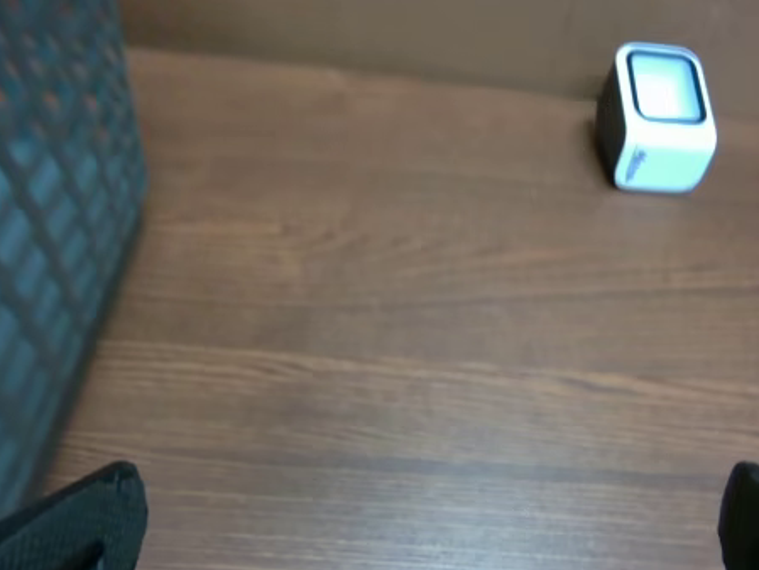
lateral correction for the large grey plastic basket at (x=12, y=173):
left
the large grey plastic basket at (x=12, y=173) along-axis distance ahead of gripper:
6 inches
